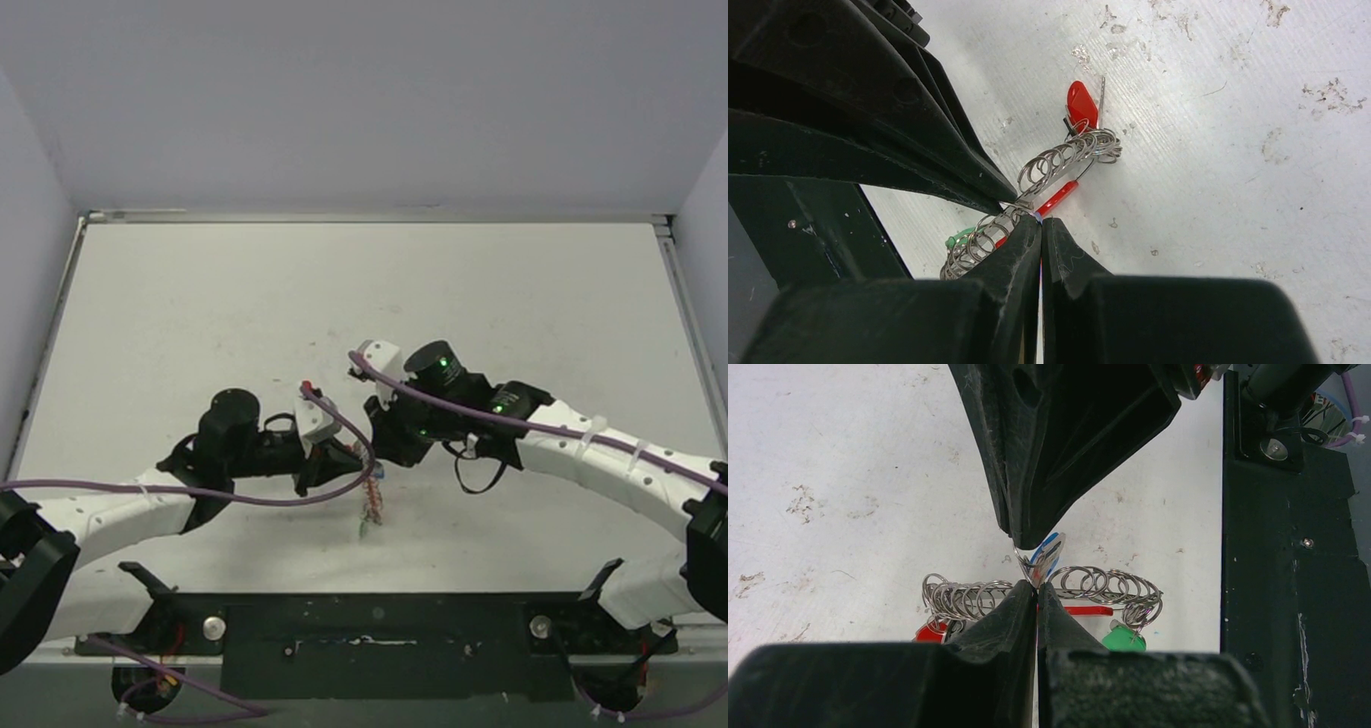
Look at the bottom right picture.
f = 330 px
| range delta the surface at x=887, y=518 minus the surface at x=1041, y=475 | 16.1 cm |
| farthest of the surface at x=1127, y=424 and the surface at x=889, y=628 | The surface at x=889, y=628 |
| point-to-point distance the surface at x=887, y=518–the surface at x=872, y=427 | 10.0 cm |
